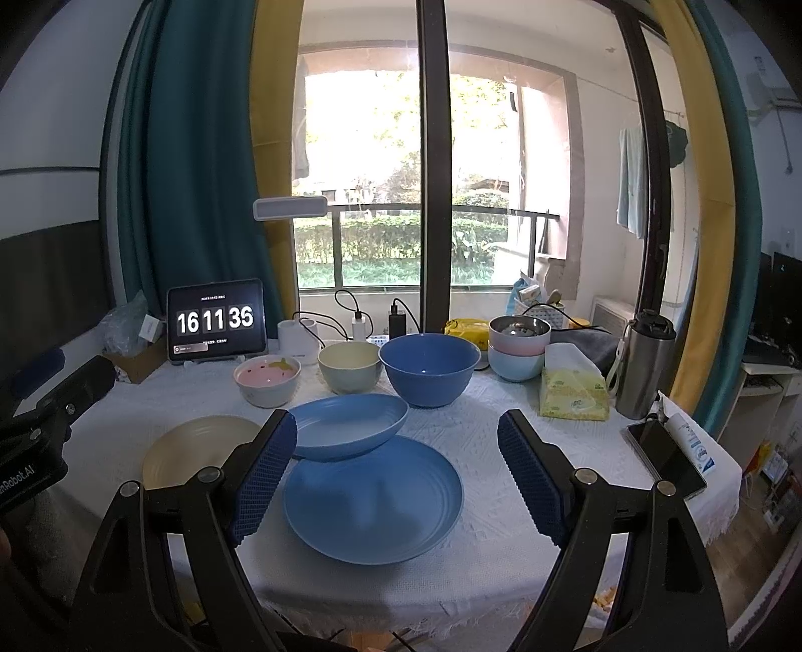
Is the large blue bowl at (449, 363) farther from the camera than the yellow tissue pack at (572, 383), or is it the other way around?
My answer is the large blue bowl.
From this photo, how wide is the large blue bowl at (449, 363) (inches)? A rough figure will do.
5 inches
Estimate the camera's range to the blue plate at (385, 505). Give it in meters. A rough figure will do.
The depth is 0.30 meters.
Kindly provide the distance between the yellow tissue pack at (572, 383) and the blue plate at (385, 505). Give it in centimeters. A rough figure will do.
Looks like 34 centimeters.
